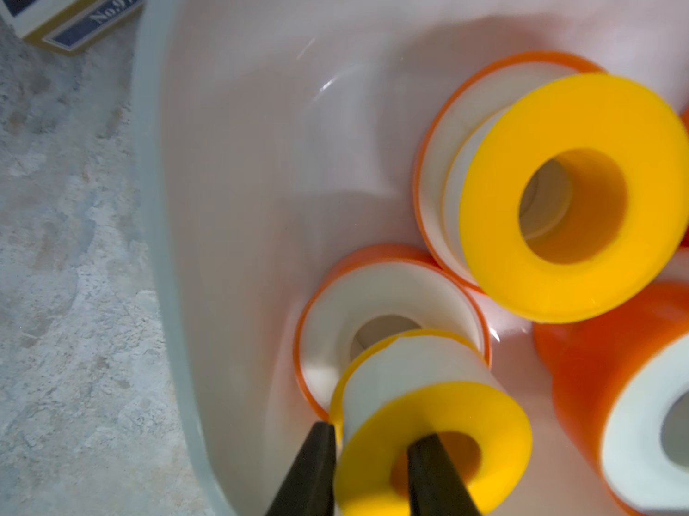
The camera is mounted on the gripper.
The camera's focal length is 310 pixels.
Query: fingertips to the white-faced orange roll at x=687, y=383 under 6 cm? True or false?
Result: False
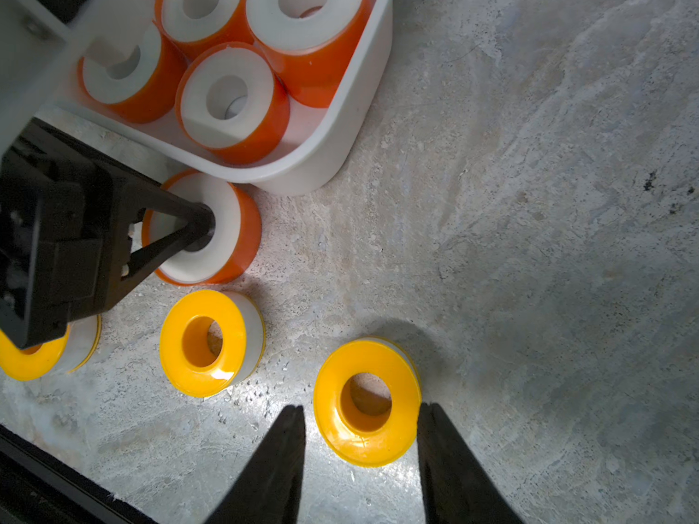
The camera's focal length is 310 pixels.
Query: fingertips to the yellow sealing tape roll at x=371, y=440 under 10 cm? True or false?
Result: True
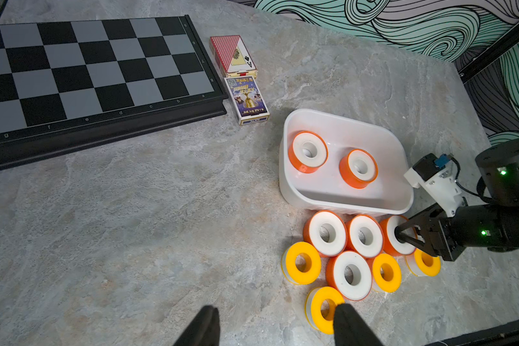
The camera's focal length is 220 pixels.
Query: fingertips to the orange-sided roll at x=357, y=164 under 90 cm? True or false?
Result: True
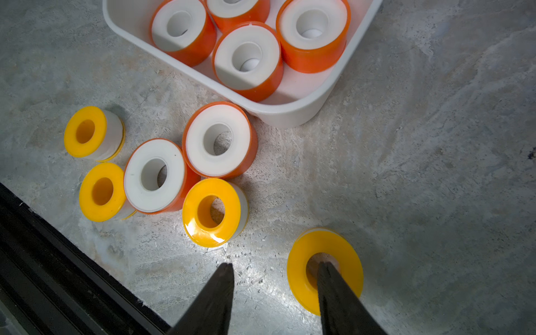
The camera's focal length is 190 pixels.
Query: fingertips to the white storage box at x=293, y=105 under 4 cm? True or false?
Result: False
